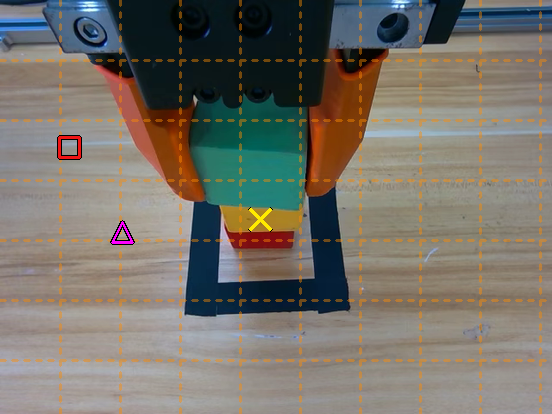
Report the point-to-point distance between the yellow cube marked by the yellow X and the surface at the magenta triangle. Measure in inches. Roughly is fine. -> 5 inches.
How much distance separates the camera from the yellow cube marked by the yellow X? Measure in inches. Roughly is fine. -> 7 inches.
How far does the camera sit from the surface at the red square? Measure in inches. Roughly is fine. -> 10 inches.
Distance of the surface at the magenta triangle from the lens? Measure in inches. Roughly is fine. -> 9 inches.
